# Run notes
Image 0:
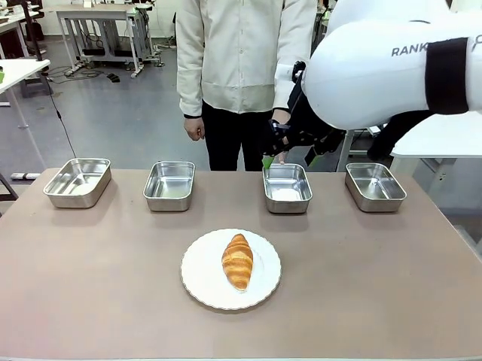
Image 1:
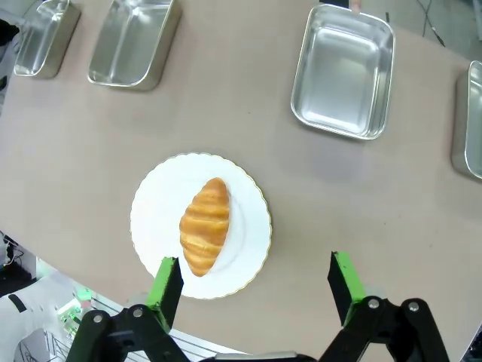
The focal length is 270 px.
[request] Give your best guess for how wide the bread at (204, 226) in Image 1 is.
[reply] 0.065 m
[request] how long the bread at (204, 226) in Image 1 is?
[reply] 0.127 m
